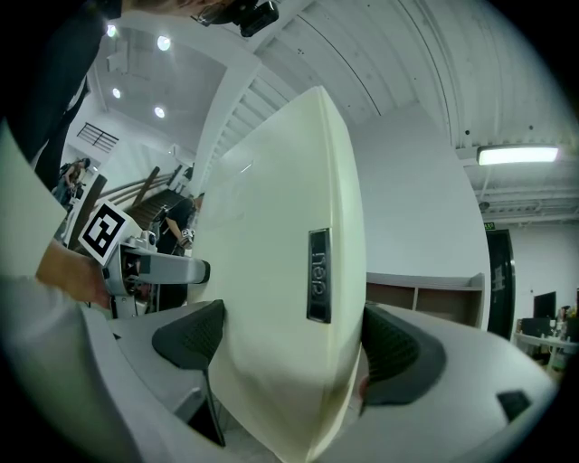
Q1. Is point column 373, row 130 nearer the camera than point column 373, row 194, or is it the reverse? Tell me briefly.
A1. The nearer one is point column 373, row 194.

Q2. Out of point column 362, row 180 and point column 203, row 171, which one is the farther away? Tell me briefly.
A2. Farther: point column 203, row 171

Q3. Is point column 217, row 129 in excess of 74 cm from the lens? Write 1 for yes and 0 for no.
A3. 1

